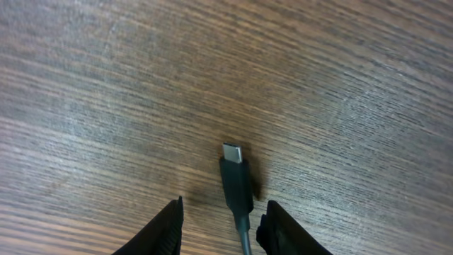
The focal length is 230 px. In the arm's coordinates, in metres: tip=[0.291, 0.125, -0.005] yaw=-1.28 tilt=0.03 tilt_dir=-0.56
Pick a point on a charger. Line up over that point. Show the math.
Charger: pixel (237, 185)
Spot straight below the gripper: (223, 202)
Offset right in the picture: about 0.005 m
Offset up in the picture: about 0.010 m
Picture right, in the arm's axes = (cos(yaw), sin(yaw)) = (cos(-1.28), sin(-1.28)) = (0.287, -0.958)
Picture up, in the arm's axes = (-sin(yaw), cos(yaw)) = (0.958, 0.287)
Move = offset right * picture right + offset up * picture up = 0.005 * (0.287, -0.958) + 0.010 * (0.958, 0.287) = (0.011, -0.002) m
Target = tip + move = (0.291, 0.125) + (0.011, -0.002) = (0.302, 0.123) m
Length of the move = sqrt(0.011^2 + (-0.002)^2) = 0.011 m
Lined up to begin with (within 0.02 m)? 0.011 < 0.02, so yes
